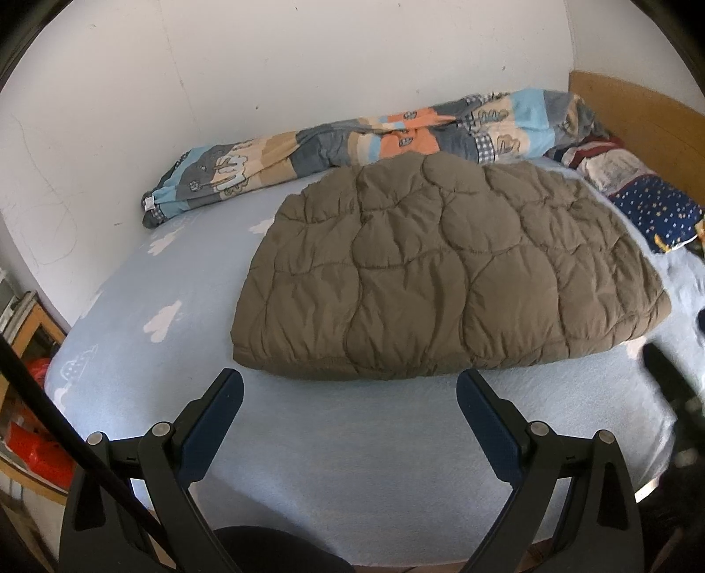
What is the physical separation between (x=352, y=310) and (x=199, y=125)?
1380 millimetres

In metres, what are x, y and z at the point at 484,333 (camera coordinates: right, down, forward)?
(0.108, 0.032, 0.199)

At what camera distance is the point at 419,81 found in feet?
2.884

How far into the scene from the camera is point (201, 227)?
65.7 cm

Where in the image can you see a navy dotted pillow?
[657, 212]

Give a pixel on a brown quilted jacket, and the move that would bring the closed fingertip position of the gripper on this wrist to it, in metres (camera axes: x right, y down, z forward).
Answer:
[441,269], offset (0.081, -0.057, 0.099)

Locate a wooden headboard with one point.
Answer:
[639, 115]

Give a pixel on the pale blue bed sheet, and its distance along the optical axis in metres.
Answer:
[353, 463], 0.206 metres

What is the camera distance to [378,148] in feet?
2.249

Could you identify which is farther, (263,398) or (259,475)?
(263,398)

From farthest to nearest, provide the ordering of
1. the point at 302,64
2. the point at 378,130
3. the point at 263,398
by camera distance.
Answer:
the point at 302,64, the point at 378,130, the point at 263,398

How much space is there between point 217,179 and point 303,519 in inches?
35.40

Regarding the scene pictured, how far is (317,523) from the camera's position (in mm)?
169

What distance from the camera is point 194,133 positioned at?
3.378ft

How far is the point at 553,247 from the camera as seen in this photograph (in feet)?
0.722

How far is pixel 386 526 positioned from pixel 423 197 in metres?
0.326

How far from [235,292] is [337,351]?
256mm

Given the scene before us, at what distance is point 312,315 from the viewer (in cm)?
24.2

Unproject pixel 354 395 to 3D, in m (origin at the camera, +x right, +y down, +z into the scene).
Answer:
(0.004, 0.098, 0.252)

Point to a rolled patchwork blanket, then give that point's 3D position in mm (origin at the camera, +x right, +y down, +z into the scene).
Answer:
[353, 141], at (8, -443, 696)

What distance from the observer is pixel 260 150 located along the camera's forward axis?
0.792 metres

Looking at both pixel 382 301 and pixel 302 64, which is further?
pixel 302 64
